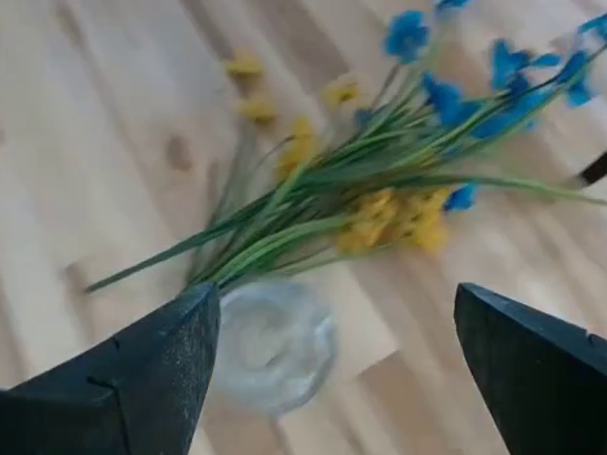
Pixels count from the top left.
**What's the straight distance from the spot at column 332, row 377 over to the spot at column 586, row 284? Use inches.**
6.8 inches or so.

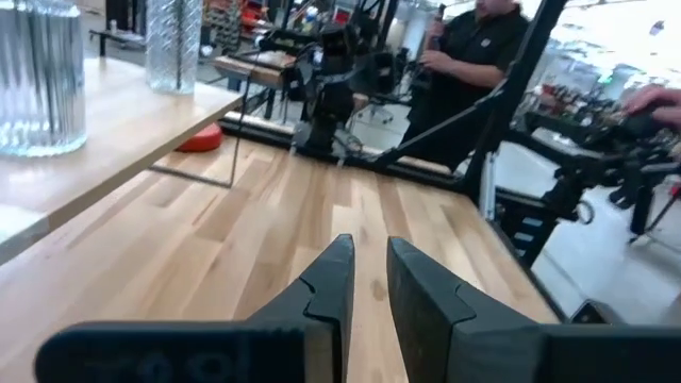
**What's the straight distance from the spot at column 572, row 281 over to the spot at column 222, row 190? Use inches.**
116.8 inches or so.

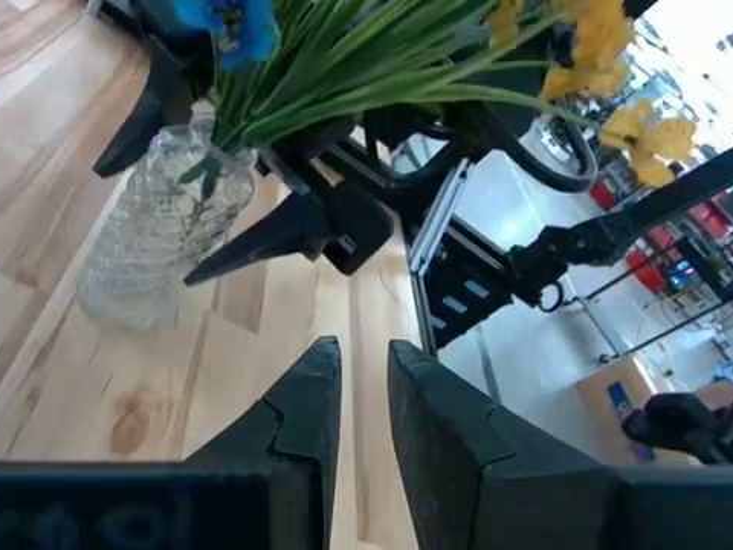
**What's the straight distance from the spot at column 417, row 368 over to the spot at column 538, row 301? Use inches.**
29.9 inches or so.

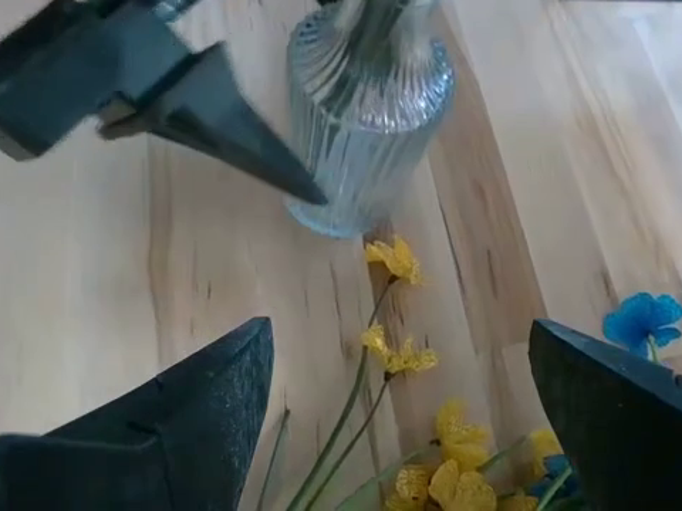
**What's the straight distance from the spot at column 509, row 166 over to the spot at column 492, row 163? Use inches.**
0.4 inches or so.

